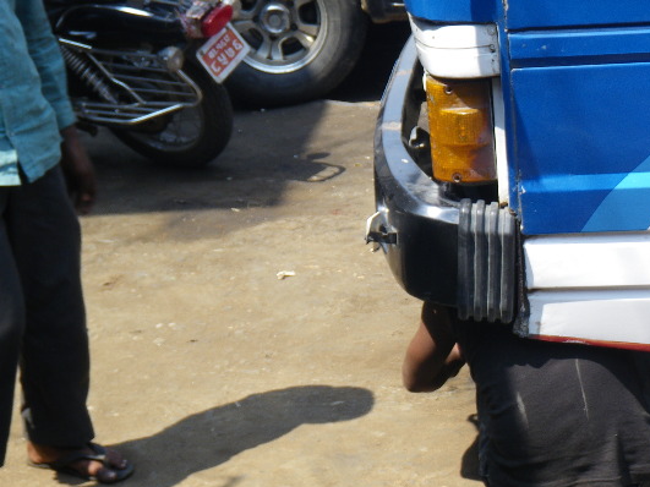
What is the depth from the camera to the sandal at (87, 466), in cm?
359.8
